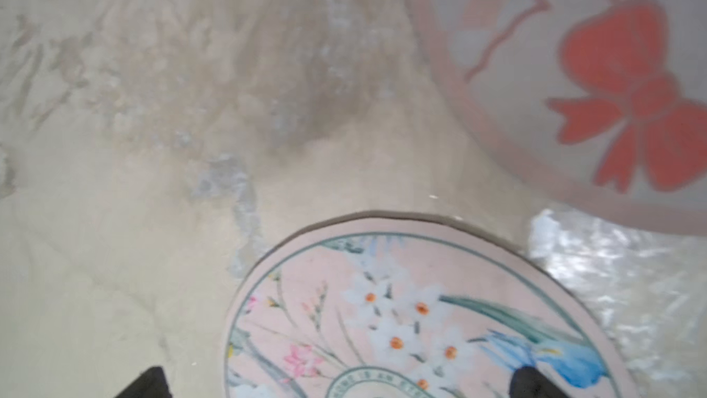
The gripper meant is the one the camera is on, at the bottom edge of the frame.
Q1. Find the gripper displacement, left-right and up-down in the camera view, that aligns it with the bow-bunny coaster near (632, 43).
A1. Shift 3.3 in to the right and 3.1 in up.

Q2. Would the bow-bunny coaster near (632, 43) remain out ahead of the end effector after it moves 4 in forward? Answer yes or no.
A2. no

Q3. For the next grasp on the floral coaster near (414, 369), shift left or shift right?
A3. Easy: right.

Q4. How far does the floral coaster near (414, 369) lie from the point of view of this shot?
A4. 5.9 in.

